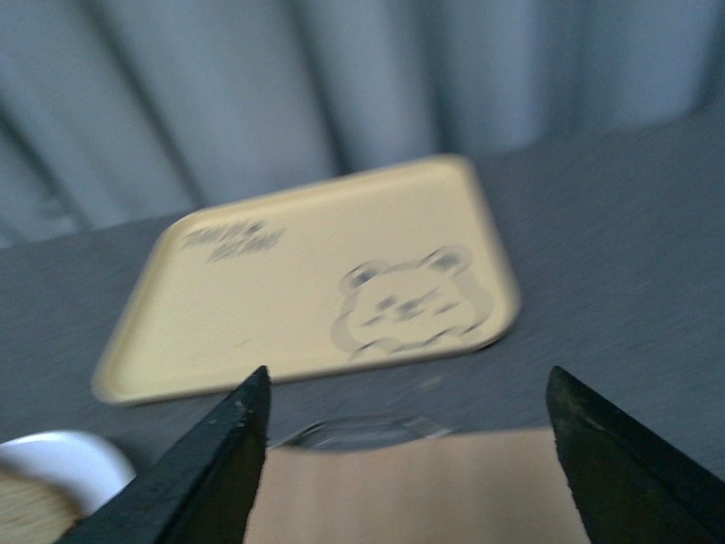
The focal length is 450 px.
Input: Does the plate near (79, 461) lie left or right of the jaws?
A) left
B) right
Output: A)
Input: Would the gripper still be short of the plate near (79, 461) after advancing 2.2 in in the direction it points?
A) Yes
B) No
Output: A)
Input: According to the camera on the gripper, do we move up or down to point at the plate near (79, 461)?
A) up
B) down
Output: B)
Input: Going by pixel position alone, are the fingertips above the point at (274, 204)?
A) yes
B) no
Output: B)
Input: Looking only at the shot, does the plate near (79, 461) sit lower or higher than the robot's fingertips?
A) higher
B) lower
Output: B)
